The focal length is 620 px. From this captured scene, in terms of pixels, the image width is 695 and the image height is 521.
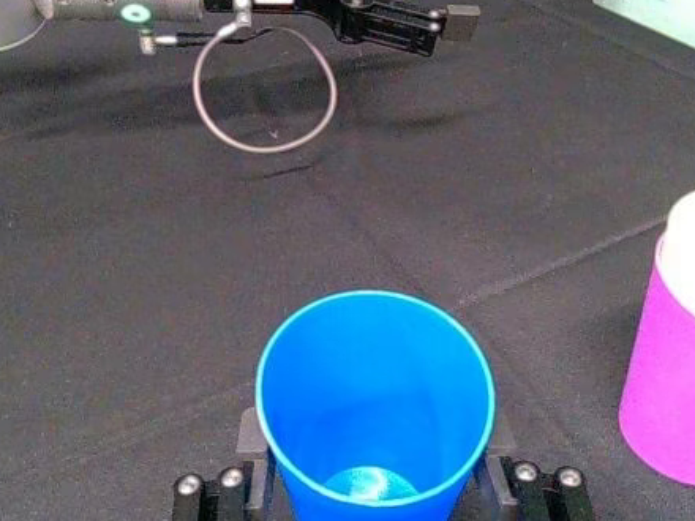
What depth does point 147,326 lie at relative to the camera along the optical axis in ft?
0.927

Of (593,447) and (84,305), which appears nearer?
(593,447)

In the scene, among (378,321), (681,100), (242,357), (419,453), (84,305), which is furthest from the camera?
(681,100)

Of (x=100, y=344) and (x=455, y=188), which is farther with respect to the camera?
(x=455, y=188)

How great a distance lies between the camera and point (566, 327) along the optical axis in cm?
28.1

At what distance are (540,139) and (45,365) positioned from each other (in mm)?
314

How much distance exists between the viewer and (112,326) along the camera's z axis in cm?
28.2

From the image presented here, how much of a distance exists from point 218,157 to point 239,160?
1.4cm

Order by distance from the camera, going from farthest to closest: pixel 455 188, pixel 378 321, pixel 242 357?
pixel 455 188 > pixel 242 357 > pixel 378 321

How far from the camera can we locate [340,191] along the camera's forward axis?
0.359m

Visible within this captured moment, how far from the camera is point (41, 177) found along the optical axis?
0.371m

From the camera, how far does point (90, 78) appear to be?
0.469m

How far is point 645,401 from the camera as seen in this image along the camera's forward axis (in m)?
0.216

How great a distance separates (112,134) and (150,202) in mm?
87

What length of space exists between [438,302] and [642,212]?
138 millimetres

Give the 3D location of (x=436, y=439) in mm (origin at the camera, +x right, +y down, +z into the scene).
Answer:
(27, 54, 192)

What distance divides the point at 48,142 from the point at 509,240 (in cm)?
29.8

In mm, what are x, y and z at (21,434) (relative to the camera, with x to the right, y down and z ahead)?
(-127, 68, 240)

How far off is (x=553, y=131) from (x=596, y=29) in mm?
189

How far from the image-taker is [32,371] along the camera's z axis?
263 mm

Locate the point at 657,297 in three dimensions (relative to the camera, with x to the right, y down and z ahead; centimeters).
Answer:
(9.5, 1.1, 19.2)

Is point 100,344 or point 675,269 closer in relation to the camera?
point 675,269

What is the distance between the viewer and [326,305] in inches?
7.01
